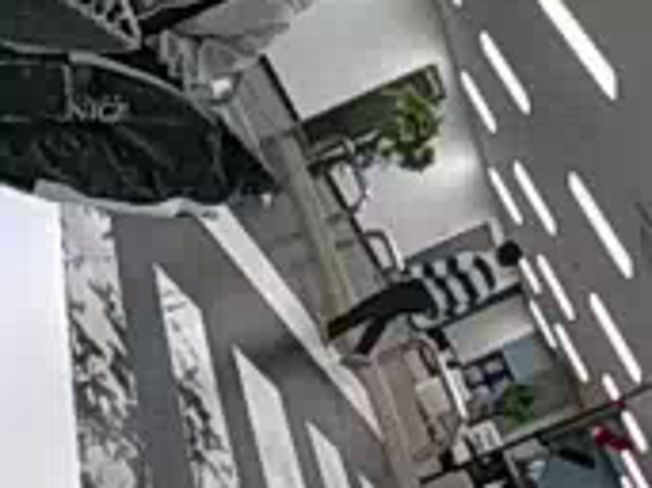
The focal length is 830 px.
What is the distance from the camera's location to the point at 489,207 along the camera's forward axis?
8.790 meters

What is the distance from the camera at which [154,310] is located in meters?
3.314

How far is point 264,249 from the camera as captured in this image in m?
6.066

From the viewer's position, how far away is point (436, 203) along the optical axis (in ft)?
28.802

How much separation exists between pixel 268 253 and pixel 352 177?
285.7 centimetres

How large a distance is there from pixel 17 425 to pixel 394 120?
26.689ft

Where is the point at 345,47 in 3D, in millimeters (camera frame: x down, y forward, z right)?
(-1992, 8540, 225)

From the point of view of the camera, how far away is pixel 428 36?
842.7 centimetres

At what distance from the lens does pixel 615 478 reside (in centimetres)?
971.5

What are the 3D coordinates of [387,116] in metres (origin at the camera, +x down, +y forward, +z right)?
(-1.311, 8.570, 0.655)

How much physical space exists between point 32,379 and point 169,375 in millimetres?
2578

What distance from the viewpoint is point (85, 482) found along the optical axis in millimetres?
2251

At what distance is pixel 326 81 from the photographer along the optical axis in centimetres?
862.6

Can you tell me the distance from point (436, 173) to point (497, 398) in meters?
2.619
